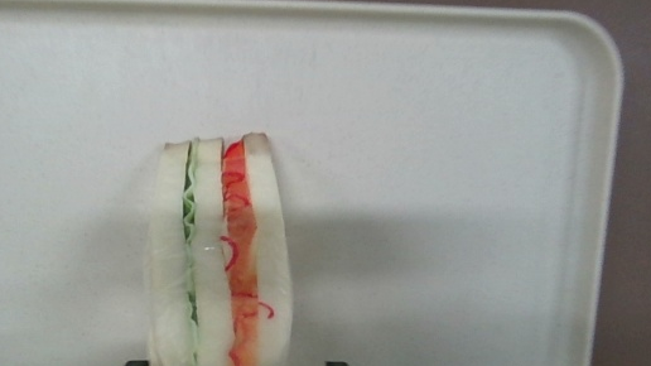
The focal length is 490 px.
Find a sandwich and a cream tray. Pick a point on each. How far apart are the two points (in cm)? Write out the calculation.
Sandwich: at (222, 283), depth ≈ 15.7 cm
Cream tray: at (22, 158), depth ≈ 21.2 cm
Offset across the image ≈ 10.5 cm
Depth offset = 21.2 − 15.7 = 5.5 cm
Total distance = √(offset across the image² + depth offset²) = √(10.5² + 5.5²) = 11.9 cm
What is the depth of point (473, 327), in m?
0.253
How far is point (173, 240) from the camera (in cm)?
16.7
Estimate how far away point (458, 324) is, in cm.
25.2
